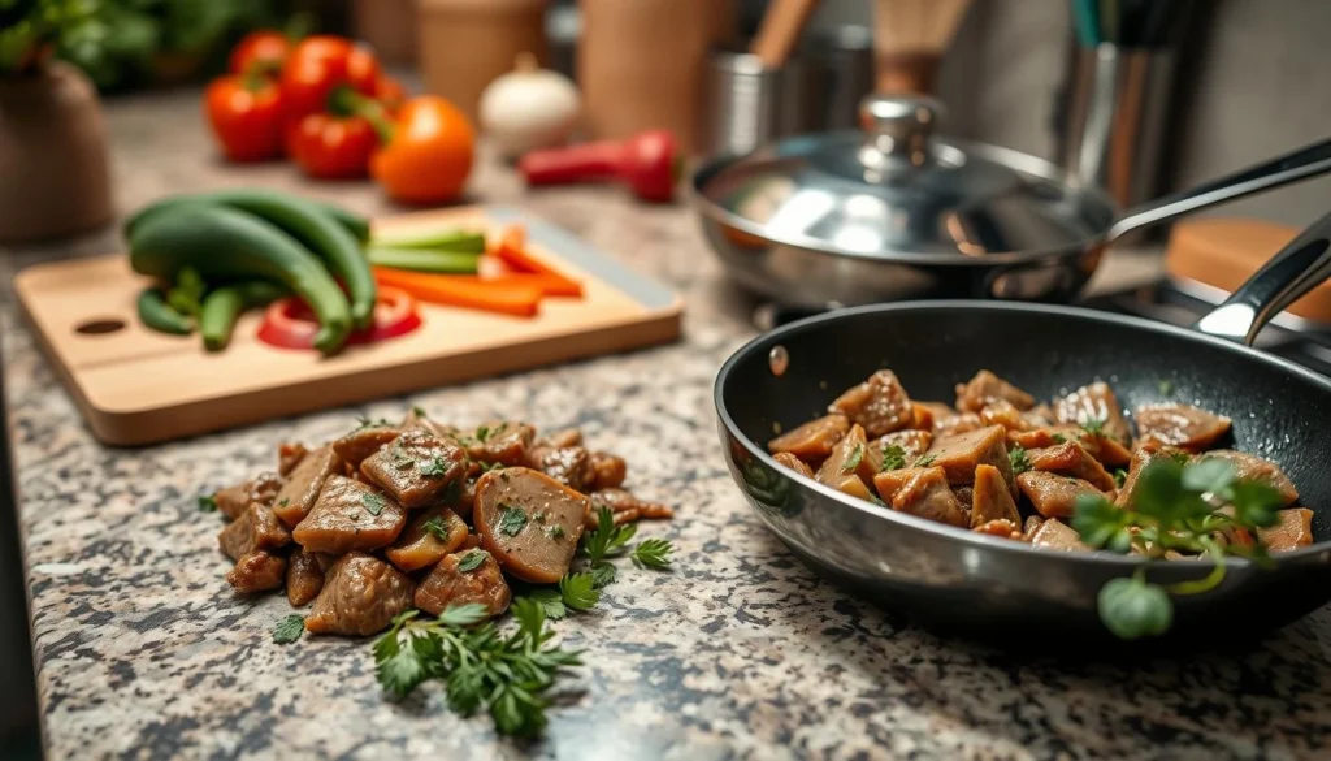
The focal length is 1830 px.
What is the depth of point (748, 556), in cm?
80.6
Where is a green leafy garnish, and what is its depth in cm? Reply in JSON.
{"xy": [478, 664], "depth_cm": 71.7}
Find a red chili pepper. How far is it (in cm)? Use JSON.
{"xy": [611, 164], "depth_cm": 130.4}
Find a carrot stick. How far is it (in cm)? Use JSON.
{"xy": [464, 290], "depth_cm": 102.6}
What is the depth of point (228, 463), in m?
0.884
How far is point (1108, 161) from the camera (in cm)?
111.6
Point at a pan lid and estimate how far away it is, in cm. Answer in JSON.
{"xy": [901, 191], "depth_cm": 97.7}
